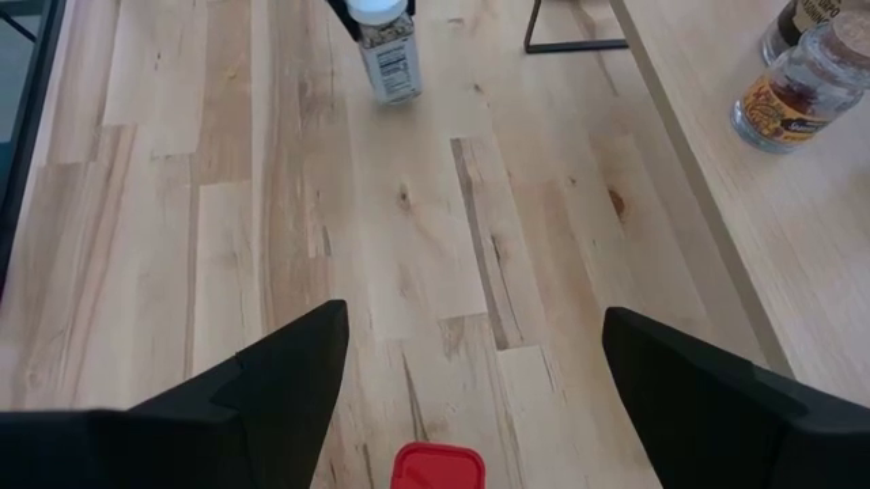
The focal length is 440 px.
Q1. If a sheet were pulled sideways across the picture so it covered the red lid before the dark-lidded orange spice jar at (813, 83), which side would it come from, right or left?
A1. Left.

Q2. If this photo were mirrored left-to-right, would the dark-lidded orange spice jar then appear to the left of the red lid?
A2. Yes.

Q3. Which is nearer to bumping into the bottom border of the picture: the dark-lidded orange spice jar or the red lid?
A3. The red lid.

